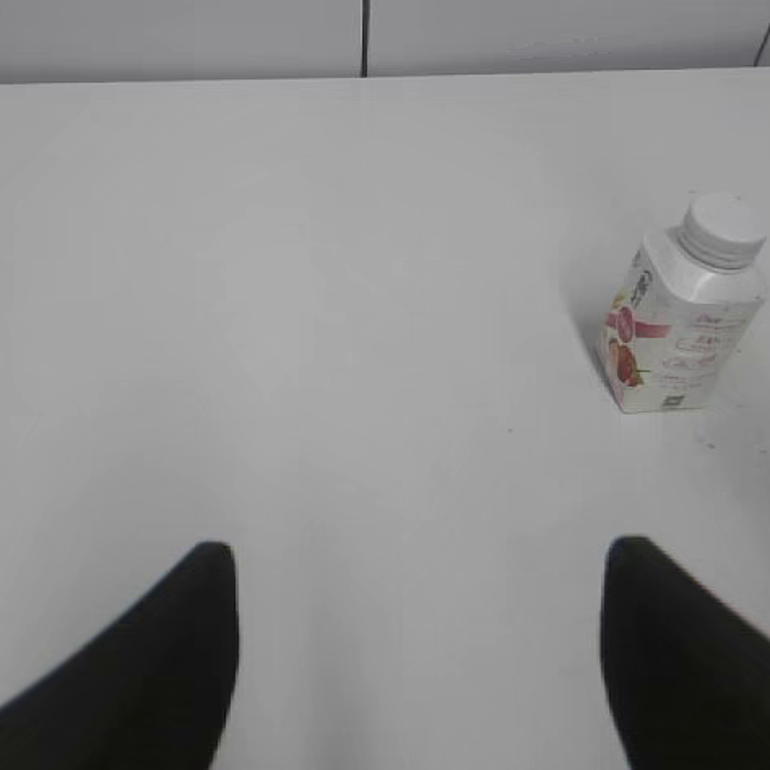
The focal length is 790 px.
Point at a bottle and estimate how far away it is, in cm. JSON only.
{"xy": [679, 322], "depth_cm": 37.5}
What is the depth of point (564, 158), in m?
0.613
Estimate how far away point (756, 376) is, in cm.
47.0
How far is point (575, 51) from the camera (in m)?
0.691
